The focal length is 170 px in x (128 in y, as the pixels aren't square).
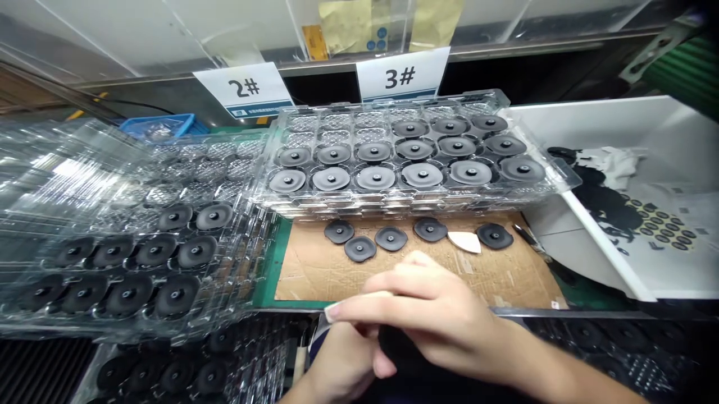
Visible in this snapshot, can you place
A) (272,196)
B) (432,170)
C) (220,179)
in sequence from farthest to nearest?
(220,179) > (272,196) > (432,170)

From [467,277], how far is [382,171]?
0.30 metres

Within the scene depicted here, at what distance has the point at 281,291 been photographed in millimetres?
327

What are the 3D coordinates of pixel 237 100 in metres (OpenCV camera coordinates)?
(-0.341, -0.385, 0.499)

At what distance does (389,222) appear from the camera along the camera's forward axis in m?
0.39

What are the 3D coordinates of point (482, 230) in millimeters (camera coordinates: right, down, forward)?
(253, 77, 349)

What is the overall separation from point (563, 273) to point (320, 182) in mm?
476

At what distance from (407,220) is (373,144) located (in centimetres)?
22.1

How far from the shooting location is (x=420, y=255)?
0.16 metres

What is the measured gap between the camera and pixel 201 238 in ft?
0.92

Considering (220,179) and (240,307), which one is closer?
(240,307)

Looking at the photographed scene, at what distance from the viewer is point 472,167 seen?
27.5cm

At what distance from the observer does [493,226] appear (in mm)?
354

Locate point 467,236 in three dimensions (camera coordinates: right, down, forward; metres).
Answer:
(0.221, 0.092, 0.347)

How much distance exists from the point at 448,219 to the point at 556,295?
0.754ft

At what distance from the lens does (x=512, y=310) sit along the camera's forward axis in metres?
0.29

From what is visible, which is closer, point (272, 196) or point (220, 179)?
point (272, 196)

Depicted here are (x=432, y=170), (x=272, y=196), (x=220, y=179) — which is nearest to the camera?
(x=432, y=170)

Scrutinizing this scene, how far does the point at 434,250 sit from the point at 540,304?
0.19 metres

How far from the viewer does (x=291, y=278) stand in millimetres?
340

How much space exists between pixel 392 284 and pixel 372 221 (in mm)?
266

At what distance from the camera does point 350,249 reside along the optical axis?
1.148ft

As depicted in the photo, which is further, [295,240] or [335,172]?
[295,240]
